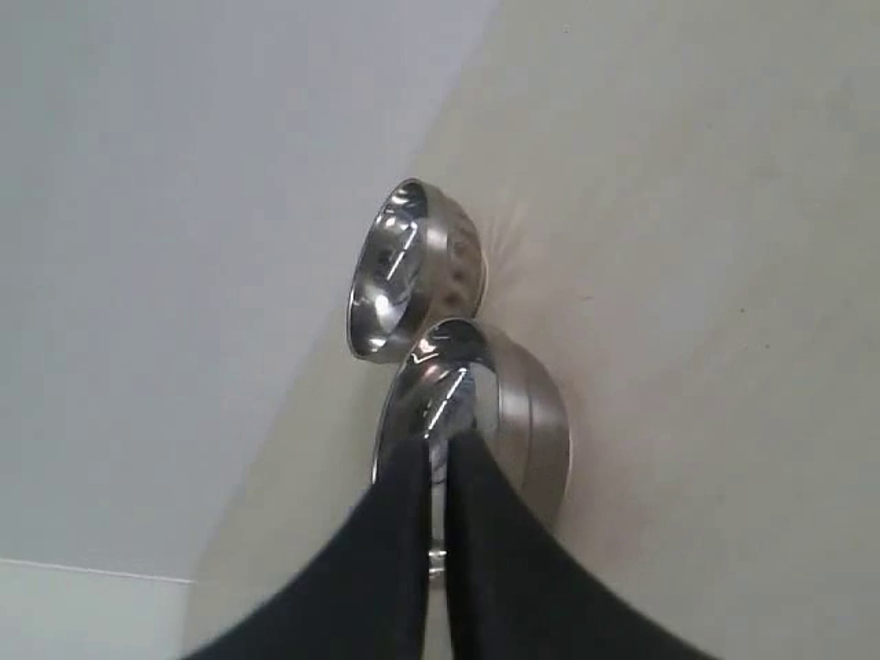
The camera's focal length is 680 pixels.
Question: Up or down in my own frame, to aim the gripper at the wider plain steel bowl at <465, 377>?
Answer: down

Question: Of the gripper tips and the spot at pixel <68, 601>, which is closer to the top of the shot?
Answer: the gripper tips

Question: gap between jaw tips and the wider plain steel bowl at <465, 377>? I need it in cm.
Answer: 26.3

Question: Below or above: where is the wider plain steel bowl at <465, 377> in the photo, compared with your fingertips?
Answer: above

